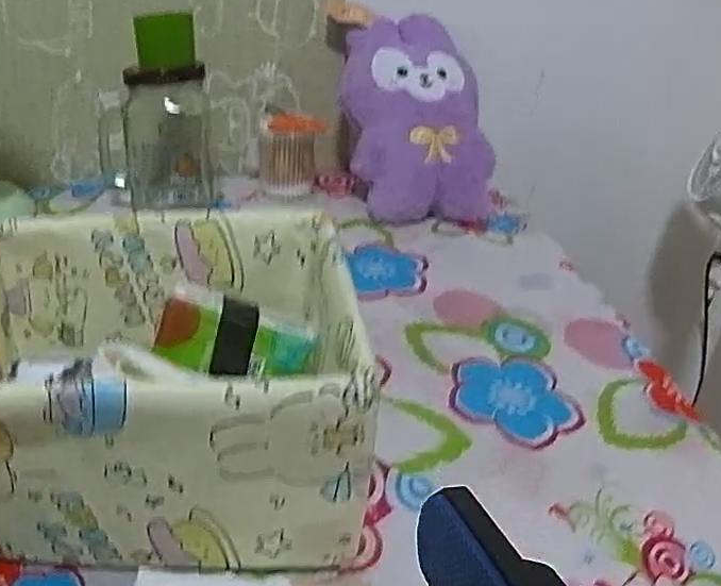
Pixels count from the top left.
camera to the spot at pixel [215, 202] distance pls
Answer in a sentence.
Answer: The spot at pixel [215, 202] sits 22.7 inches from the camera.
i need the depth for the spot at pixel [405, 62]
Answer in a sentence.
Answer: The scene depth at the spot at pixel [405, 62] is 23.4 inches.
Estimate depth: the spot at pixel [22, 424]. Answer in a sentence.
Answer: The depth of the spot at pixel [22, 424] is 7.6 inches.
Estimate the distance between the camera and the spot at pixel [589, 139]. Answer in a sentence.
Answer: The picture puts the spot at pixel [589, 139] at a depth of 29.8 inches.
